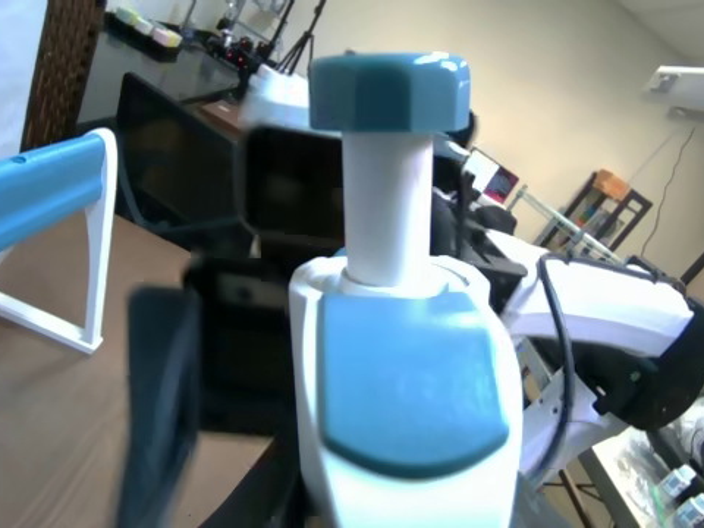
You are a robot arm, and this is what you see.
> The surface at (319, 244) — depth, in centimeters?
The distance from the camera to the surface at (319, 244) is 15.8 centimeters.
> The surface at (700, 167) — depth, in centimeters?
The distance from the camera to the surface at (700, 167) is 356.9 centimeters.
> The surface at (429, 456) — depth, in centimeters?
The distance from the camera to the surface at (429, 456) is 5.7 centimeters.
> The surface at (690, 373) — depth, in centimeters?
The distance from the camera to the surface at (690, 373) is 35.7 centimeters.
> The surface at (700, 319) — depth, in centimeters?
The distance from the camera to the surface at (700, 319) is 34.5 centimeters.
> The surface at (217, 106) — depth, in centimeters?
The distance from the camera to the surface at (217, 106) is 192.7 centimeters.
